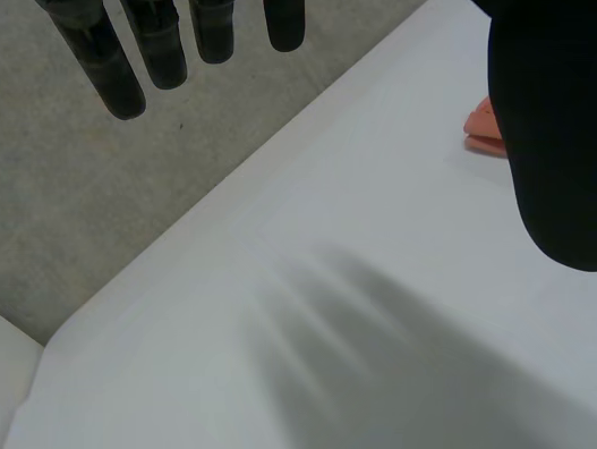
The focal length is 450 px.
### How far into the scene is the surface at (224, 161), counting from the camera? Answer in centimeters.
67.8 cm

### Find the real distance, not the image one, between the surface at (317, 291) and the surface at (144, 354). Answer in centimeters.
18.3 cm

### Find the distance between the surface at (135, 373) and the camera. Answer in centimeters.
36.6 cm

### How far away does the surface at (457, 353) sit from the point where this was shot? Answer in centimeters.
19.7 cm

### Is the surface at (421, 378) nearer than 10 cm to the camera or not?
nope

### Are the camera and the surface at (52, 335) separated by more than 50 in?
nope

